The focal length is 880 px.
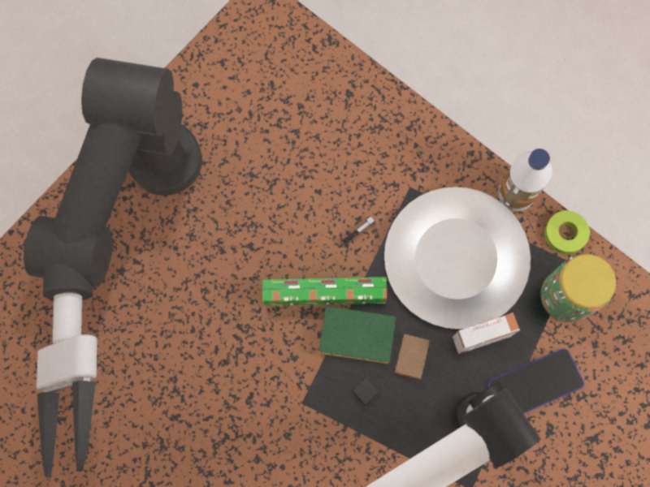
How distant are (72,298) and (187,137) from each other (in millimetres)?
345

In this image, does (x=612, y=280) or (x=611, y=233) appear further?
(x=611, y=233)

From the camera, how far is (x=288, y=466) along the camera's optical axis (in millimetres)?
1392

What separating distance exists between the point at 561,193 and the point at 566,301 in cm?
101.7

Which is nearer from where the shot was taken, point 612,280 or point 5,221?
point 612,280

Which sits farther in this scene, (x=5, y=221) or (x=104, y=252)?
(x=5, y=221)

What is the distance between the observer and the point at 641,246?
2253 millimetres

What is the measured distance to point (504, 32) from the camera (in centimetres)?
240.1

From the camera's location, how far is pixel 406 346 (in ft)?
4.628

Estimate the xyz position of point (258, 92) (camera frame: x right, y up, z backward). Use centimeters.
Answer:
(-11.6, 26.5, -154.3)

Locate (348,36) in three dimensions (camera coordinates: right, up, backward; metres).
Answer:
(0.065, 0.564, -2.408)

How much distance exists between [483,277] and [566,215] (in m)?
0.172

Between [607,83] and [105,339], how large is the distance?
155.6cm

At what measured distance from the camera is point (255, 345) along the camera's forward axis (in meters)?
1.438

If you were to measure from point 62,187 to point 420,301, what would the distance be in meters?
0.637

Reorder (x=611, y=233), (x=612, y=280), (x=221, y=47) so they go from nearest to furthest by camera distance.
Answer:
(x=612, y=280) → (x=221, y=47) → (x=611, y=233)

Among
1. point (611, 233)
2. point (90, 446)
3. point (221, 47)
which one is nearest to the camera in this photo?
point (90, 446)

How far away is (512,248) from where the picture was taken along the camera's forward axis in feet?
4.774

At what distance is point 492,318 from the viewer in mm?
1423

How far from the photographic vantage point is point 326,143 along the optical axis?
4.980 ft

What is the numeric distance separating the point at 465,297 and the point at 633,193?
3.407 ft

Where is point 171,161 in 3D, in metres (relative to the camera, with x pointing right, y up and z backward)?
(-0.249, 0.134, -1.434)

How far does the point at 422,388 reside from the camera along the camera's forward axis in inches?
55.75
